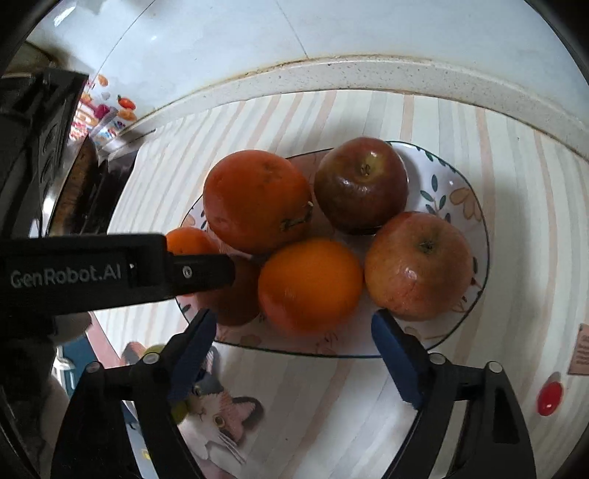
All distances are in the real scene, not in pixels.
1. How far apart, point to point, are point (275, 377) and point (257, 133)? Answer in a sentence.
Measured in 3D, the distance from point (275, 377) to point (257, 133) is 10.7 inches.
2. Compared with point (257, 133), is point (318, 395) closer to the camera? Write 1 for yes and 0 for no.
1
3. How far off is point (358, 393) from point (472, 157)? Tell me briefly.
The Euclidean distance from point (472, 157) to point (358, 393) measures 8.9 inches.
